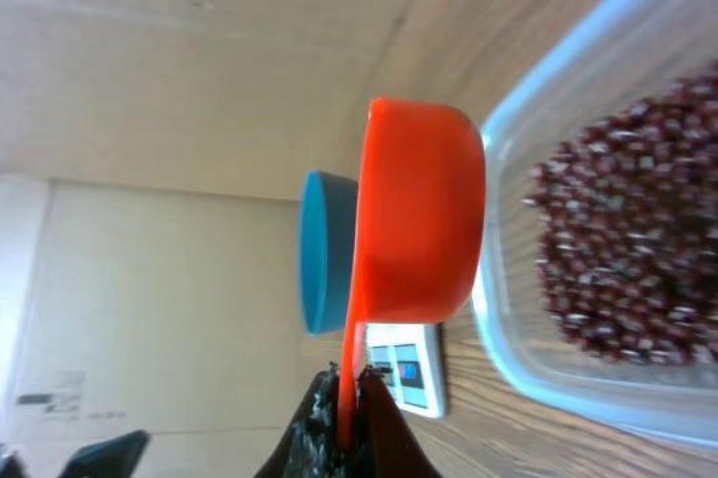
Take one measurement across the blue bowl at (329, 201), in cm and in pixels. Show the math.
Actual size ≈ 14.4 cm
Edge pixels: (321, 333), (330, 174)
Size in pixels = √((330 - 321)² + (333 - 174)²) = 159 px
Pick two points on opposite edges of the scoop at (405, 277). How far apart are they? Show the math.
Actual size ≈ 2.7 cm
Edge pixels: (353, 272), (472, 284)
Size in pixels = √((472 - 353)² + (284 - 272)²) = 120 px
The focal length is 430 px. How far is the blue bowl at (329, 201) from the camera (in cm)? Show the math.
Depth = focal length · actual size / size in pixels = 430 · 14.4 / 159 = 38.9 cm
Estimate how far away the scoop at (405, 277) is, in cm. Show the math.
Depth = focal length · actual size / size in pixels = 430 · 2.7 / 120 = 9.7 cm
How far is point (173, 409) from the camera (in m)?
1.122
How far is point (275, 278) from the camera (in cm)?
121.8
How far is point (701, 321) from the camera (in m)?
0.134
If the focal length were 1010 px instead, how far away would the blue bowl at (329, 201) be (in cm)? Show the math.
Depth = focal length · actual size / size in pixels = 1010 · 14.4 / 159 = 91.5 cm
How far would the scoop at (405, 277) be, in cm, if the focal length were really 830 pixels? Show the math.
Depth = focal length · actual size / size in pixels = 830 · 2.7 / 120 = 18.7 cm
